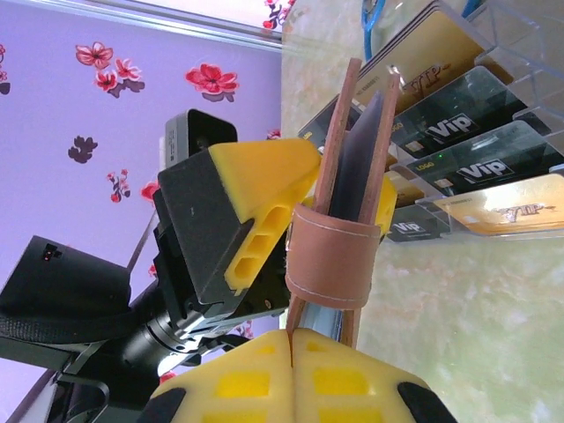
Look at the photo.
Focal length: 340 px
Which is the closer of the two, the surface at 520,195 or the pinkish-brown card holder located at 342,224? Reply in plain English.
It's the pinkish-brown card holder located at 342,224.
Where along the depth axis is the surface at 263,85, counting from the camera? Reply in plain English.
81.9 cm, roughly.
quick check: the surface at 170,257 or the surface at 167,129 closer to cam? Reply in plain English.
The surface at 170,257 sits closer.
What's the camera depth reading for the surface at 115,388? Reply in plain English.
19.0 cm or so.
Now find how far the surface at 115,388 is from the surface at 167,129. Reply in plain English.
I get 15.2 cm.
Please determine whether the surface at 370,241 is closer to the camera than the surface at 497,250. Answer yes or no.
Yes.
